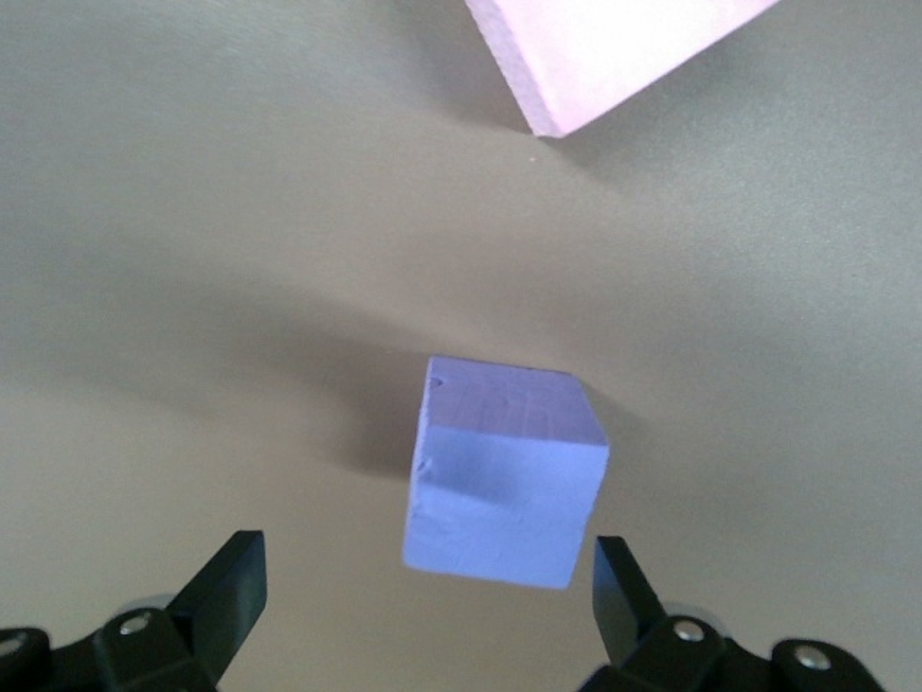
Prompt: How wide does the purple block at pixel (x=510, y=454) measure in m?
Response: 0.058

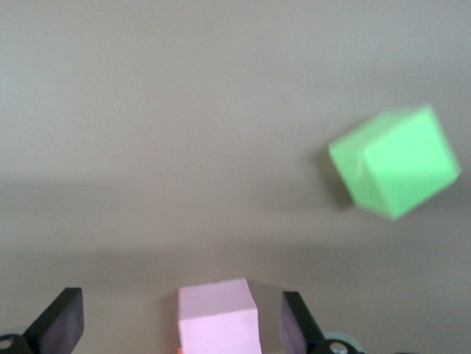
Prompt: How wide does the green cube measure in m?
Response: 0.085

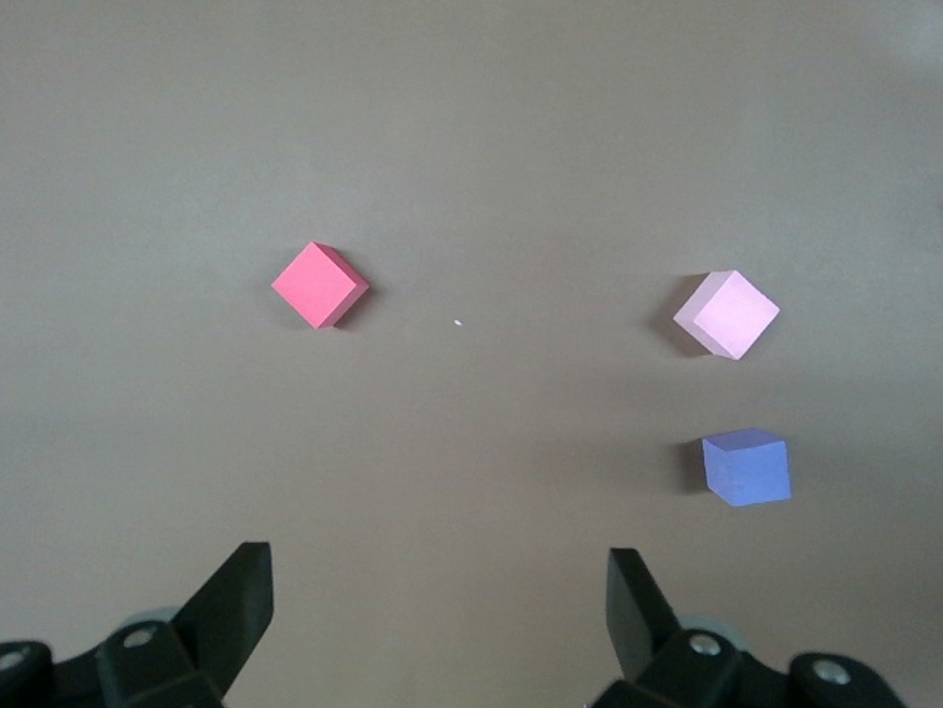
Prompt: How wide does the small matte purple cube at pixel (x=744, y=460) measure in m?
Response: 0.077

